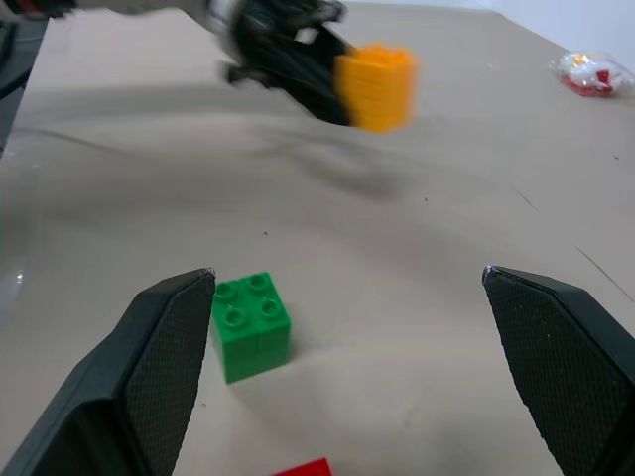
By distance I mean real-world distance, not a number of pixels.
Pixel [237, 452] from pixel [572, 361], distance?
Answer:
Around 133 millimetres, point to point.
distance from camera to pixel [24, 181]?
Answer:
Roughly 257 millimetres from the viewpoint.
What's the length of the vector from pixel [598, 437] to pixel [595, 416]?
Answer:
About 3 millimetres.
